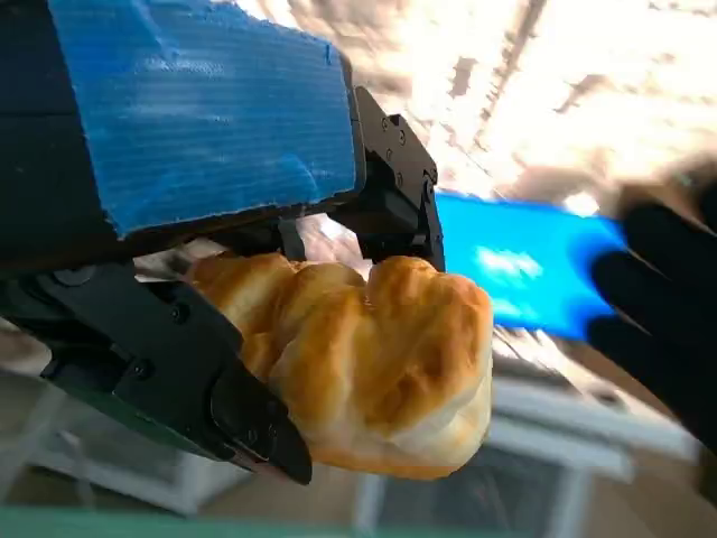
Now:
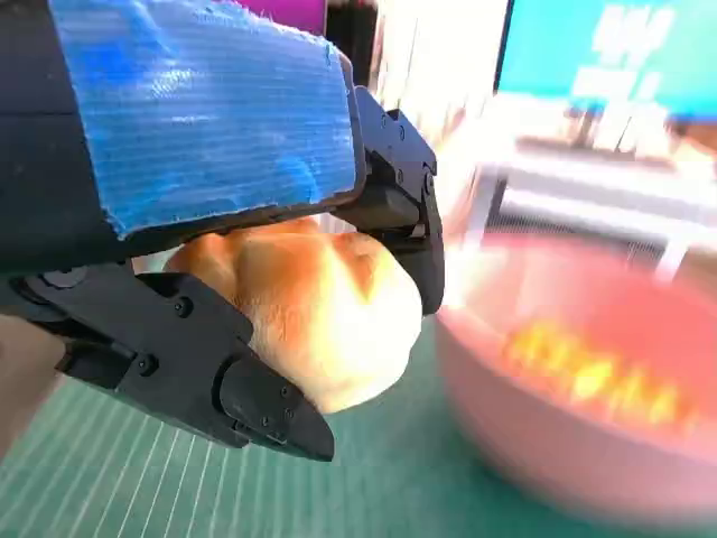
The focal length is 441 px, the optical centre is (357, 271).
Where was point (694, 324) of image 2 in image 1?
out of view
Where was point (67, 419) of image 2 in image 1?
out of view
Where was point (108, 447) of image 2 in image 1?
out of view
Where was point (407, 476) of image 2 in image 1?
out of view
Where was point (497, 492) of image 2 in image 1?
out of view
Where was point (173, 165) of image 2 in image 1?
on the gripper
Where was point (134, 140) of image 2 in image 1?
on the gripper
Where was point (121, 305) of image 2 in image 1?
on the gripper
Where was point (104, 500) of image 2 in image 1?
out of view
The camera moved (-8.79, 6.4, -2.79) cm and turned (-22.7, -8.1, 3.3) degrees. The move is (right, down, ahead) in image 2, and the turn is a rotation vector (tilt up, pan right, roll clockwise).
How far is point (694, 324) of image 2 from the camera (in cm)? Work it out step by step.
In image 1: out of view, so can't triangulate
Depth by eye ≈ 28.0 cm
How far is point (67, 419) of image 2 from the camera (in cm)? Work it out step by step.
In image 1: out of view, so can't triangulate
Depth by eye ≈ 24.4 cm
